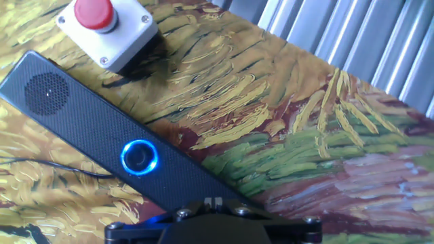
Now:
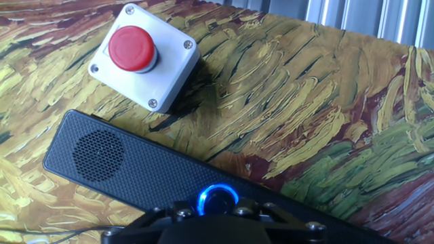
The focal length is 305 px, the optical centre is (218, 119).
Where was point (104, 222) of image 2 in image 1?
[45, 155]
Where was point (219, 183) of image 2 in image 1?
[146, 140]
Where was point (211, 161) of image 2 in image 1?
[150, 125]
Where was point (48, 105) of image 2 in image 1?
[18, 43]
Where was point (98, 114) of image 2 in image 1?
[59, 61]
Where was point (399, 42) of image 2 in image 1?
[329, 62]
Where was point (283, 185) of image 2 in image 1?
[205, 158]
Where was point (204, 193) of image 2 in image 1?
[130, 145]
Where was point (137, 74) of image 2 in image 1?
[97, 34]
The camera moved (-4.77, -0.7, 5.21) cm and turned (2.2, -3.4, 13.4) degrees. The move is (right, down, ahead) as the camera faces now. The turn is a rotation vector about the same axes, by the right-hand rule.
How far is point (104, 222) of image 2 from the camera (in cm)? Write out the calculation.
Match in image 1: (45, 155)
Lens distortion: small
With the camera's turn undone = (45, 155) rotated by (-2.2, 3.4, -13.4) degrees = (81, 202)
Parallax in x = 81 - 104 = -23 px
Pixels from centre = 81 - 218 = -137 px
Depth = (focal length * move right - pixels from centre * move ahead) / parallax = (305 * (-4.77) - (-137) * 5.21) / (-23) = (-1454.85 - (-713.77)) / (-23) = -741.08 / (-23) = 32.2 cm
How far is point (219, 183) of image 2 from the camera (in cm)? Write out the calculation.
Match in image 1: (146, 140)
Lens distortion: small
With the camera's turn undone = (146, 140) rotated by (-2.2, 3.4, -13.4) degrees = (173, 165)
Parallax in x = 173 - 219 = -46 px
Pixels from centre = 173 - 218 = -45 px
Depth = (focal length * move right - pixels from centre * move ahead) / parallax = (305 * (-4.77) - (-45) * 5.21) / (-46) = (-1454.85 - (-234.45)) / (-46) = -1220.4 / (-46) = 26.5 cm
